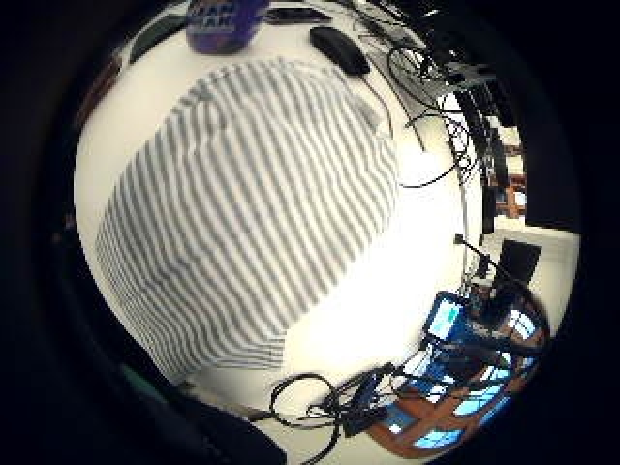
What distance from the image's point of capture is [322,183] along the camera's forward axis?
0.144 metres

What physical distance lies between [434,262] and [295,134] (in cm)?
33.6

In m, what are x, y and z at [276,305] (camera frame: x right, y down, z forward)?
(-0.036, 0.076, 0.123)

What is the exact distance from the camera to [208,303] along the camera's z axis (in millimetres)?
98

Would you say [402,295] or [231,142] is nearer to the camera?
[231,142]

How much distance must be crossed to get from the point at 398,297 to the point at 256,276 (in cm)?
22.5

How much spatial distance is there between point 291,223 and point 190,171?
9.7cm

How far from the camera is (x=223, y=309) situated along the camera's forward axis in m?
0.104

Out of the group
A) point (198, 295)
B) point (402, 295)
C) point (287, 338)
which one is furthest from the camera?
point (402, 295)

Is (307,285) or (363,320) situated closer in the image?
(307,285)

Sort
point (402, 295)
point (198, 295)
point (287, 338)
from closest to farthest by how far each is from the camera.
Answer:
1. point (198, 295)
2. point (287, 338)
3. point (402, 295)

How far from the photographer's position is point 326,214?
14.3cm

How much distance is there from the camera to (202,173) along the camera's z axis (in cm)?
9.4

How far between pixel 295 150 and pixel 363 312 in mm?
225

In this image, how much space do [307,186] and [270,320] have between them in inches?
5.27

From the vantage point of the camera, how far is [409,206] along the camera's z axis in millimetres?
201

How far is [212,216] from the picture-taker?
0.101 metres

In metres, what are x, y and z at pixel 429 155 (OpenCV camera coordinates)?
(0.222, -0.132, 0.219)

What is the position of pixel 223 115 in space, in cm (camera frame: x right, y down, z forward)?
(-8.0, -9.6, 9.5)

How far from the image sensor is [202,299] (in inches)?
3.80

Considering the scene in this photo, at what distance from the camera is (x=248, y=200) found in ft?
0.372

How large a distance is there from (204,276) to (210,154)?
0.333 feet

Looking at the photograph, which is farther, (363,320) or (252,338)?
(363,320)
